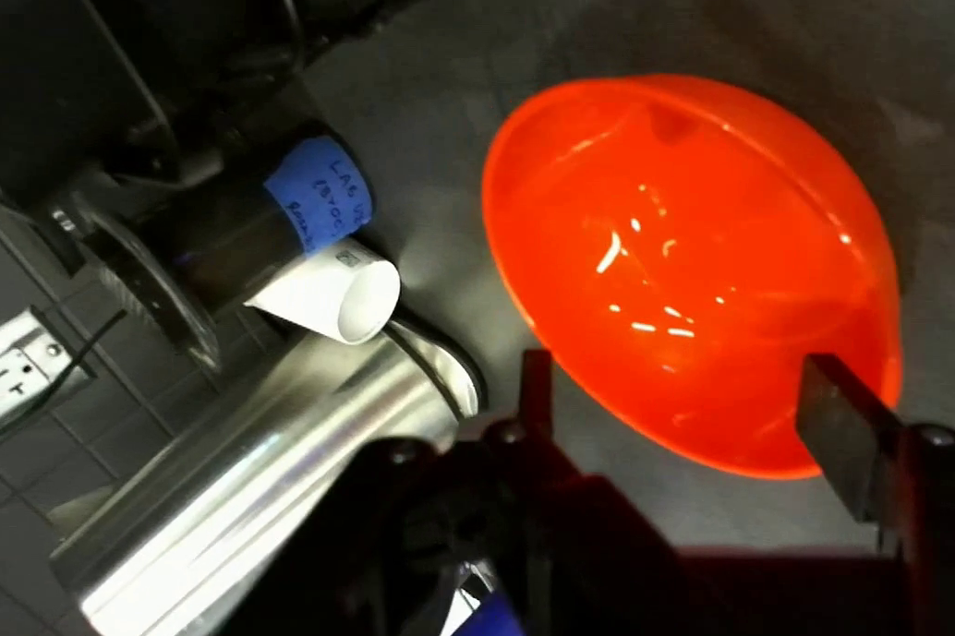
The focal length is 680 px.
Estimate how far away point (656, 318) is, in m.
0.257
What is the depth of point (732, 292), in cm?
23.9
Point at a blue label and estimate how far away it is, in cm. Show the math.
Position in the image: (320, 194)
Opposite edges: (293, 148), (347, 236)
Size in the image = √((347 − 293)² + (236 − 148)²) = 103 px
Physical size ≈ 5.3 cm
Depth = focal length × physical size / size in the image = 680 × 5.3 / 103 = 35.0 cm
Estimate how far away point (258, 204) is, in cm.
33.5
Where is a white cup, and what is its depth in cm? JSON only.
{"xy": [333, 294], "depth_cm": 39.4}
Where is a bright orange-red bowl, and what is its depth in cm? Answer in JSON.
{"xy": [658, 243], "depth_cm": 24.5}
